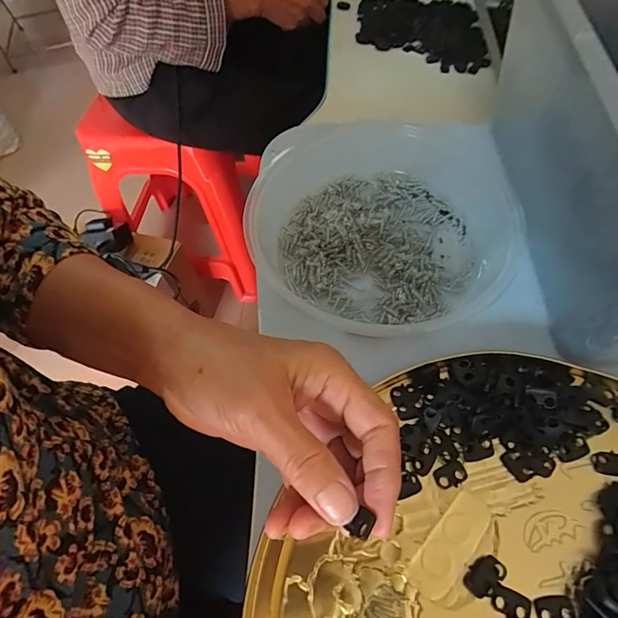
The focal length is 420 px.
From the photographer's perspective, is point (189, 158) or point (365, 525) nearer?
point (365, 525)

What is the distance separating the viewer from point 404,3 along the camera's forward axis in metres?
0.668

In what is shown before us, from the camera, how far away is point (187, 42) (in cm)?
60.1

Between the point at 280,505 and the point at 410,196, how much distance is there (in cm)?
25.8

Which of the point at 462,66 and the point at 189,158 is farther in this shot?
the point at 189,158

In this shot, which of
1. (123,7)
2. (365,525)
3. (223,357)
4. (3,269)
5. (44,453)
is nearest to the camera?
(365,525)

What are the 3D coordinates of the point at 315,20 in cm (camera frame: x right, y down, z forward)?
(1.0, -47.4, 68.3)

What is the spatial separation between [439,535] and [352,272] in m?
0.180

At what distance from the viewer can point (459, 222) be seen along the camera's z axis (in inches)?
13.32

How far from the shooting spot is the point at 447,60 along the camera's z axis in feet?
1.884

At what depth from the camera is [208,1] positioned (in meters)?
0.584

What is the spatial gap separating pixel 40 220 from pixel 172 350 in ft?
0.551

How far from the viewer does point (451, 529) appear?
233mm

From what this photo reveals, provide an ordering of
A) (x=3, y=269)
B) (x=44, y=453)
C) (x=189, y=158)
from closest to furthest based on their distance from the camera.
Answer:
(x=44, y=453) → (x=3, y=269) → (x=189, y=158)

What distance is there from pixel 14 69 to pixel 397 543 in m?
2.450

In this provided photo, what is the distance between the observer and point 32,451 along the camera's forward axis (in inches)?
8.39

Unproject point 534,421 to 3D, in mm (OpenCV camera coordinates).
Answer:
(137, 68, 252)

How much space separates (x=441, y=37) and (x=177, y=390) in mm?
600

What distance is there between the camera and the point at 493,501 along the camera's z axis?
23.9 cm

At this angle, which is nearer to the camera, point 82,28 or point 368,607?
point 368,607

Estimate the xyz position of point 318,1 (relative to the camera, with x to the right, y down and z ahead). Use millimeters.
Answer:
(14, -486, 658)

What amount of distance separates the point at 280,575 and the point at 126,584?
0.348 feet

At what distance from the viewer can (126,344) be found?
0.234 meters
